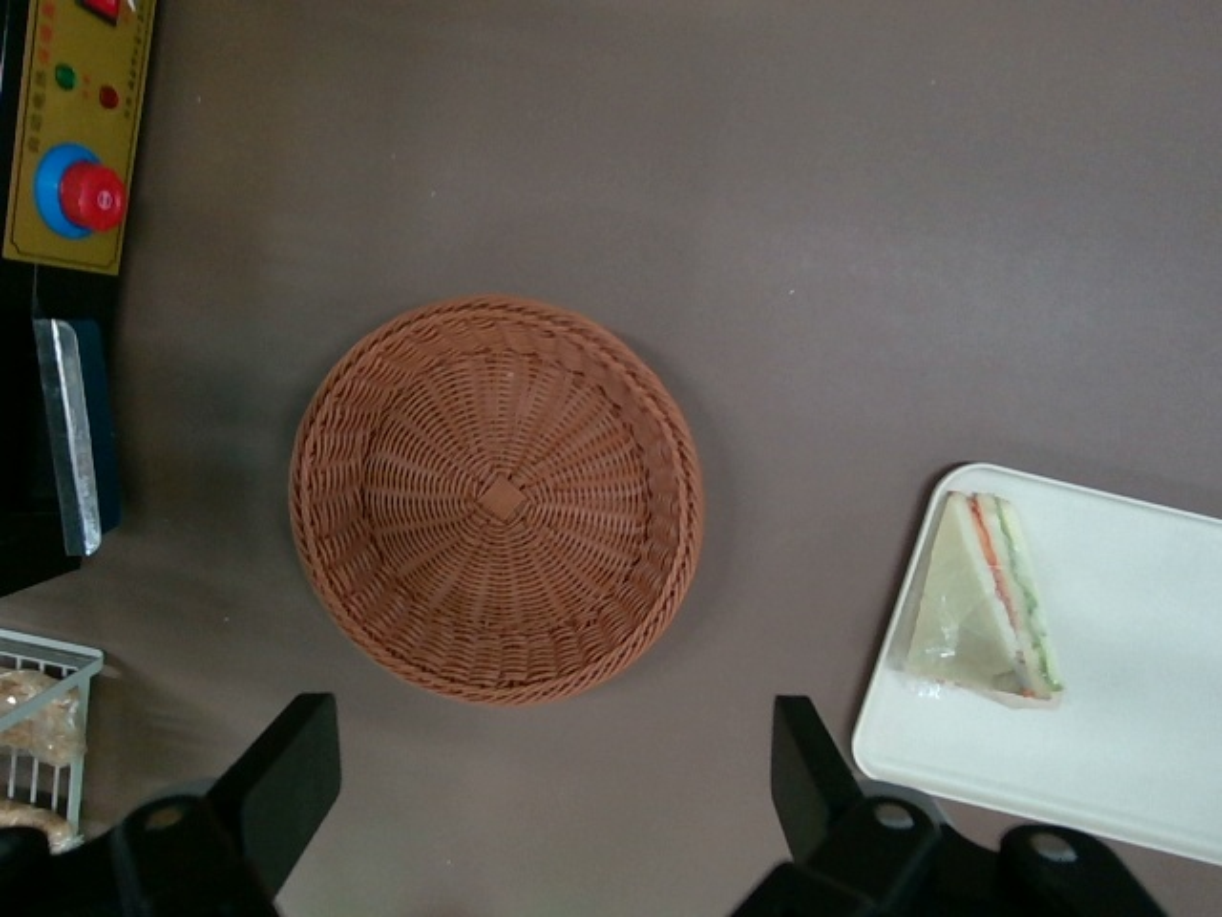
Sorting detections by x ascending, would the sandwich come after or before an object sitting exactly at the image centre? Format: JSON
Answer:
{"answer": "after"}
To push the sandwich off the nearer of the photo's left and right edges, which side of it do I poke, right or left? Format: JSON
Answer:
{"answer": "left"}
